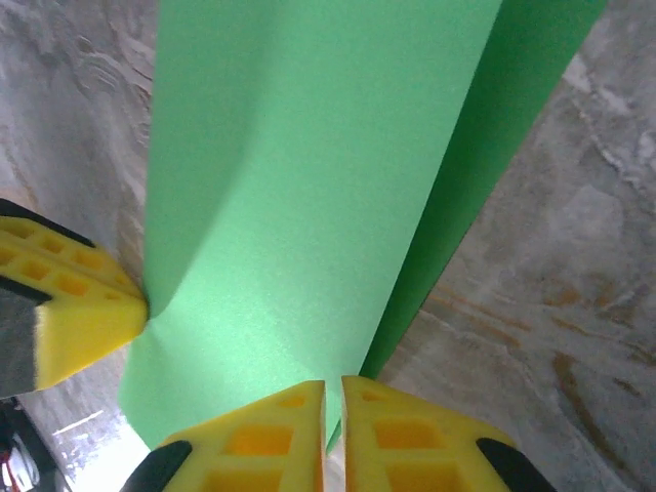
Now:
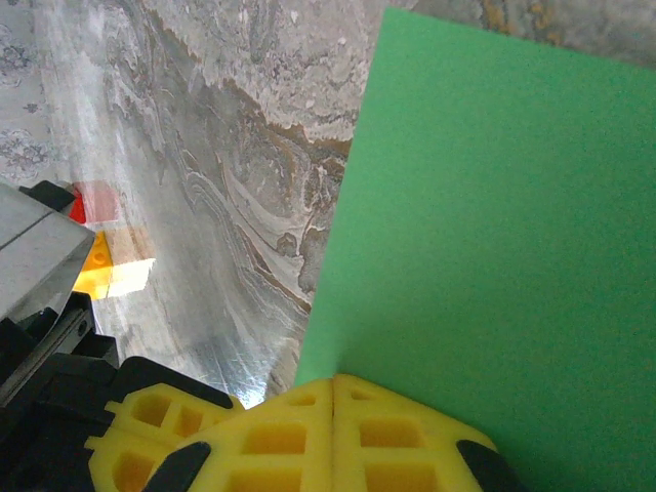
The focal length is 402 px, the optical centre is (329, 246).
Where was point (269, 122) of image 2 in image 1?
out of view
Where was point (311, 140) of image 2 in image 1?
out of view
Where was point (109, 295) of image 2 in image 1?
out of view
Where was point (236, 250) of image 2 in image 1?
[132, 111]
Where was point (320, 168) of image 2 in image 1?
out of view
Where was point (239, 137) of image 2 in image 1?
out of view
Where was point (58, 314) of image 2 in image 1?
out of view
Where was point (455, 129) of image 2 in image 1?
out of view
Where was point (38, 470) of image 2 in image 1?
out of view
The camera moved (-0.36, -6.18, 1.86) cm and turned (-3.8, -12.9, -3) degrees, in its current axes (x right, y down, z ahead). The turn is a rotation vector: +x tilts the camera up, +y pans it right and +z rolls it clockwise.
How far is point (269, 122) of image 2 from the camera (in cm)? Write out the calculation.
In image 1: out of view, so can't triangulate
Estimated depth ≈ 10.2 cm
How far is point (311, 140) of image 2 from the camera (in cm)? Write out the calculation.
In image 1: out of view, so can't triangulate
Estimated depth ≈ 9.0 cm
